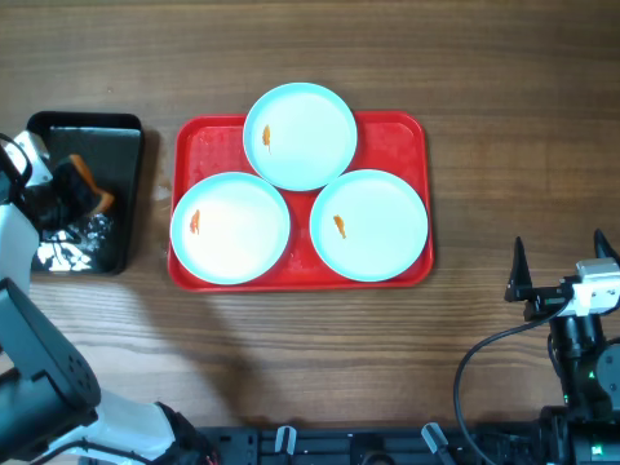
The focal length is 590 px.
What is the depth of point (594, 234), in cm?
74.4
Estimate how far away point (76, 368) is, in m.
0.48
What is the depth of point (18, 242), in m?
0.57
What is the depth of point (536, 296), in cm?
68.6
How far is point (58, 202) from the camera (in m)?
0.75
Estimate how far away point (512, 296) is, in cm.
70.9
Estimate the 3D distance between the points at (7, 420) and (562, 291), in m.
0.57
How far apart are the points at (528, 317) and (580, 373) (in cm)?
10.6
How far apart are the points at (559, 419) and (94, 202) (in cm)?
63.9
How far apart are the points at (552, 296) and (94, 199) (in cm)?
59.6
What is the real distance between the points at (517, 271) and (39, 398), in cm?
51.5
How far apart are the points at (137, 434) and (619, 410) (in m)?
0.48
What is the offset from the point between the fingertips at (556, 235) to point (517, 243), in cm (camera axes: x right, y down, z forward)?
-5.2, 1.0, -1.0
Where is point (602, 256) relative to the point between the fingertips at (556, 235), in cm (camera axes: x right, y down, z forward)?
5.7, 2.6, -0.5
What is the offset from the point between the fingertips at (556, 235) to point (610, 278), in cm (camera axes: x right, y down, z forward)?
5.5, 5.1, -3.1
